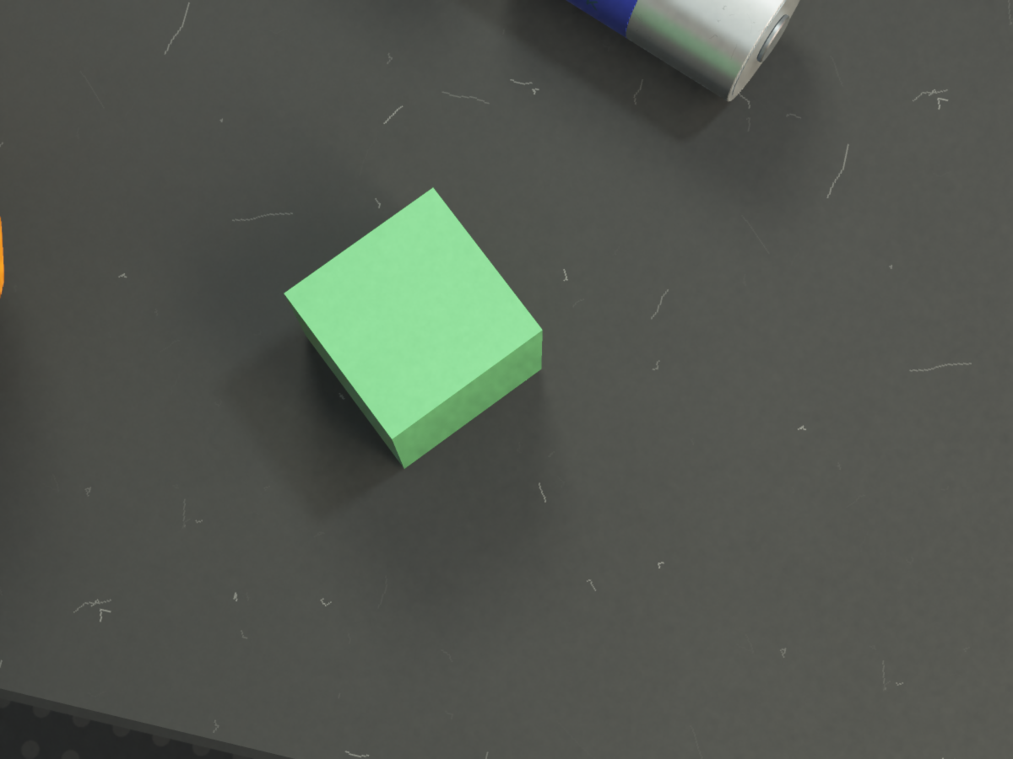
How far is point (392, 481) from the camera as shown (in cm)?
39.9

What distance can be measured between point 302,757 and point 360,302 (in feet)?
0.318

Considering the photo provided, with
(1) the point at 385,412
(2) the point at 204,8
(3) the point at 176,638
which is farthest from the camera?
(2) the point at 204,8

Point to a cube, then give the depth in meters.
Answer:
(418, 327), 0.368 meters

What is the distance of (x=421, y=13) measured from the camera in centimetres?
42.1

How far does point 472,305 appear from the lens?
369 millimetres

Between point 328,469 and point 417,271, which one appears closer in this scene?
point 417,271

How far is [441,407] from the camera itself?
0.369 meters

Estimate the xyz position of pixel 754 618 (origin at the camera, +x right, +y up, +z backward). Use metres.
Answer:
(0.052, -0.051, -0.393)

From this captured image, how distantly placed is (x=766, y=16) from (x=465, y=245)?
0.080 m

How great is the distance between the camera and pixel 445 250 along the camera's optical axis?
0.372 metres

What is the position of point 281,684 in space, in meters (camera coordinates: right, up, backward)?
(-0.047, -0.064, -0.391)

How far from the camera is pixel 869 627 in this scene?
0.392 m

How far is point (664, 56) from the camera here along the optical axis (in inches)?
15.80

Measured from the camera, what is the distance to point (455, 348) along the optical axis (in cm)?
36.8

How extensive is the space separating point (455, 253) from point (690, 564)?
0.277 ft

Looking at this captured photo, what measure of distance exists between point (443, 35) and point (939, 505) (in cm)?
15.1

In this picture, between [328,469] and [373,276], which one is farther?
[328,469]
